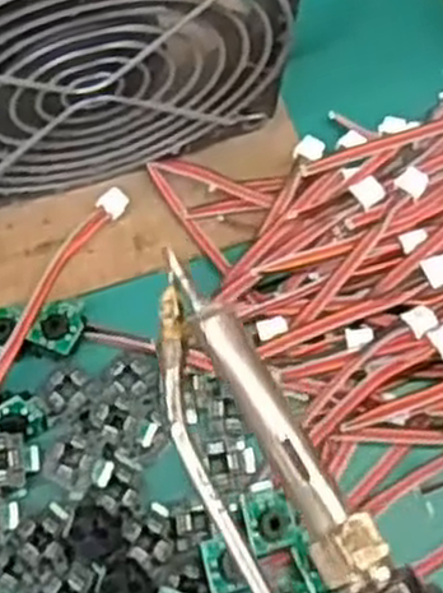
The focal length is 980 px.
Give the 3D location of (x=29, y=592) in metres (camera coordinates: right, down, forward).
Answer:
(-0.052, 0.078, 0.278)

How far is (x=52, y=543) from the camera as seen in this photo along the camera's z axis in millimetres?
271

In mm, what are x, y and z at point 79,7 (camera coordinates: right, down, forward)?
(-33, -66, 219)

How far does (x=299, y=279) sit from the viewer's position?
30.0cm

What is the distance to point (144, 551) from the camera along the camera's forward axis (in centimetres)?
28.0

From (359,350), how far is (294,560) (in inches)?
2.35

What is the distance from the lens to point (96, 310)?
29.8cm

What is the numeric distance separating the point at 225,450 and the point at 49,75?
118mm

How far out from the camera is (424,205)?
0.963 ft

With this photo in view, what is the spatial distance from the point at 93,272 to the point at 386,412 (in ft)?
0.32

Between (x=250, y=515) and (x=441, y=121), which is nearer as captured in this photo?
(x=250, y=515)

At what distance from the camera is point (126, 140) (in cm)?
29.3

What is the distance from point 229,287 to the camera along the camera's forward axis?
11.83 inches

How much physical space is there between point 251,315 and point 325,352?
0.94 inches

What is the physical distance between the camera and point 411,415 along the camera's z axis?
29.5cm

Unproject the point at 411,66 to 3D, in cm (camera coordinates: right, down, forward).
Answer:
(6.7, -8.0, 34.1)

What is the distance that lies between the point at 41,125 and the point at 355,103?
0.12 metres

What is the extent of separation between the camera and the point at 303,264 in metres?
0.29

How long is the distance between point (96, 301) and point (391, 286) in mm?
87
